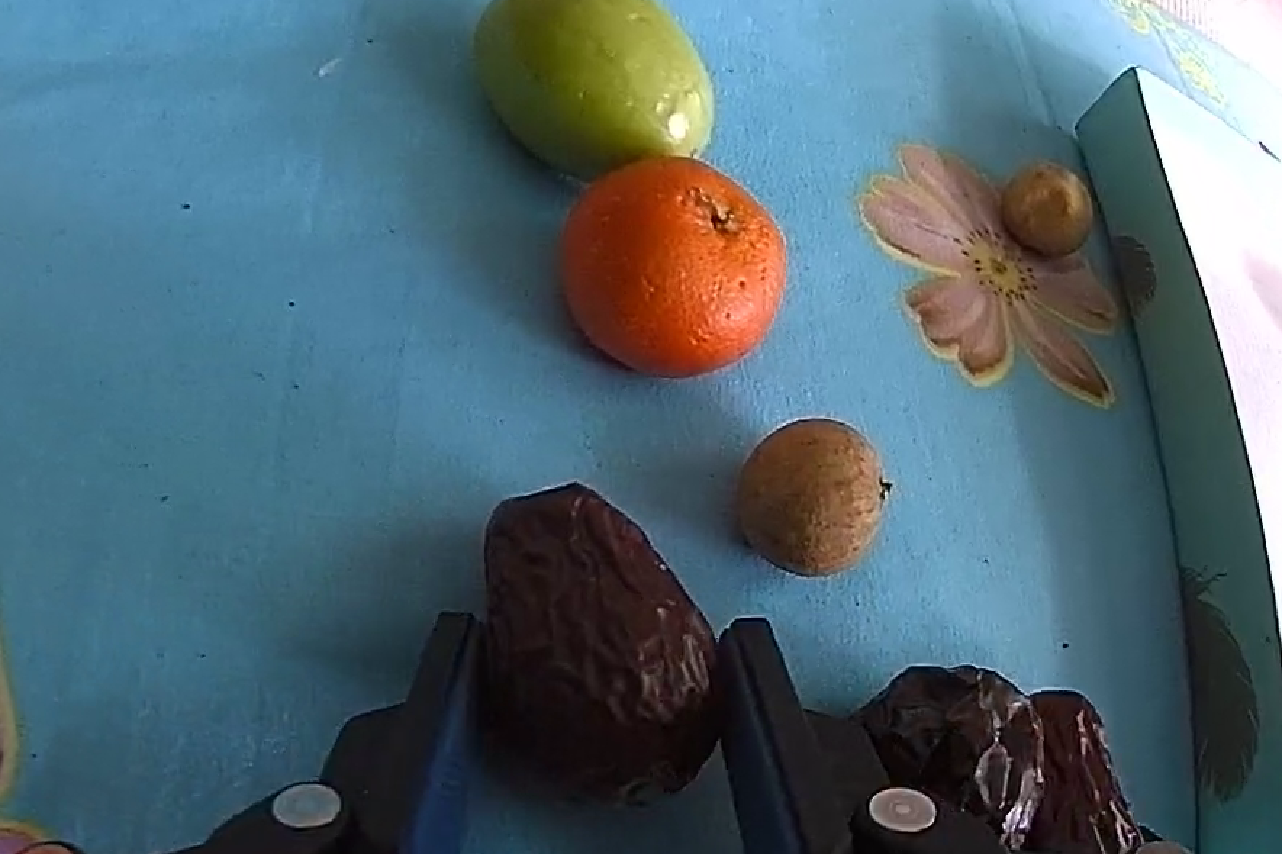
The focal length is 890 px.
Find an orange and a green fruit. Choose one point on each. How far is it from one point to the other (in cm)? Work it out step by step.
Orange: at (669, 257), depth ~ 13.9 cm
Green fruit: at (589, 67), depth ~ 15.3 cm
Difference in the image plane ~ 4.0 cm
Depth difference = 15.3 - 13.9 = 1.4 cm
Total distance = sqrt(difference in the image plane**2 + depth difference**2) = sqrt(4.0**2 + 1.4**2) = 4.2 cm
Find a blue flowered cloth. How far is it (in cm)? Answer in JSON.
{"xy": [65, 473], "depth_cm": 11.6}
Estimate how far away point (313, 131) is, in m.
0.159
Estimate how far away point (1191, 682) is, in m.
0.168
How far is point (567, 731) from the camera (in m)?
0.104
